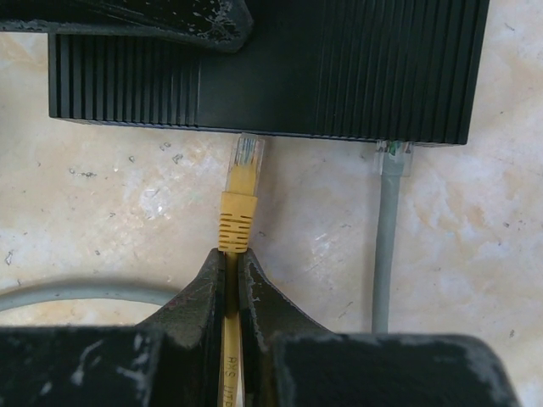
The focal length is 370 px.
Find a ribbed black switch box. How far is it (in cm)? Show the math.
Location: (353, 69)
Edge pixels: (49, 72), (477, 72)
Apparent size = 477 - 49 = 428 px
Real size ≈ 13.8 cm
Distance = focal length * real size / apparent size = 370 * 13.8 / 428 = 11.9 cm
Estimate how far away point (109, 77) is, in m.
0.121
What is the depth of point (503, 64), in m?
0.140
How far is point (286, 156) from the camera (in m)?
0.148
